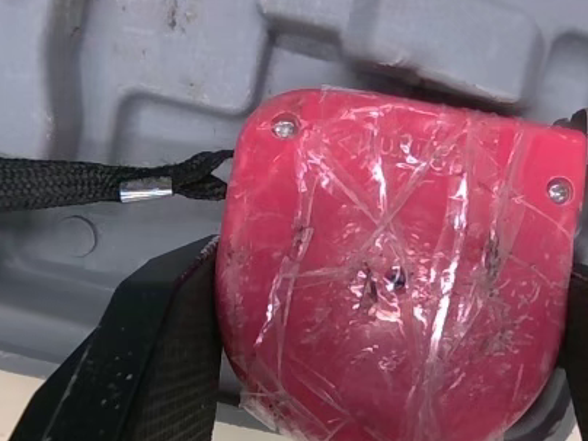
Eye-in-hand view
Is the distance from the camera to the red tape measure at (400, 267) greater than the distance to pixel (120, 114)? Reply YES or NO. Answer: NO
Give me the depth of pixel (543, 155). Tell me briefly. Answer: Pixel (543, 155) lies at roughly 0.089 m from the camera.
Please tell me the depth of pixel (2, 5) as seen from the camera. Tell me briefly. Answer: In this image, the depth of pixel (2, 5) is roughly 0.094 m.
